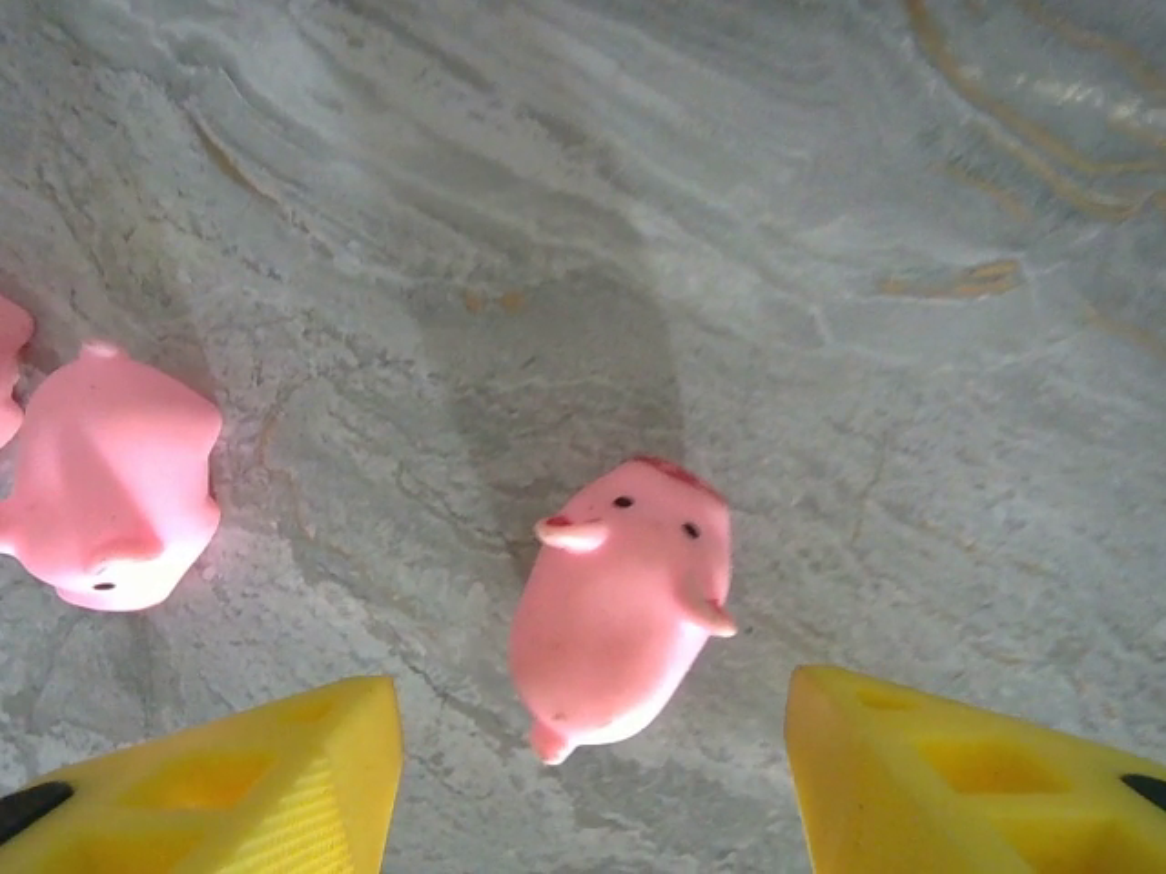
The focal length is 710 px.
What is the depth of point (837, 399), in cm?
12.5
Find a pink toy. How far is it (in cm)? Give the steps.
Position in the image: (622, 605)
Endpoints: (613, 469), (627, 737)
Apparent span = sqrt((627 - 613)**2 + (737 - 469)**2) = 268 px
Real span ~ 4.3 cm
Distance from the camera = focal length * real span / apparent span = 710 * 4.3 / 268 = 11.4 cm
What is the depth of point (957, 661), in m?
0.125
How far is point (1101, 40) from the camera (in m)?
0.118
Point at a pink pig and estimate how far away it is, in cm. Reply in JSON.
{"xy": [13, 319], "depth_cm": 13.9}
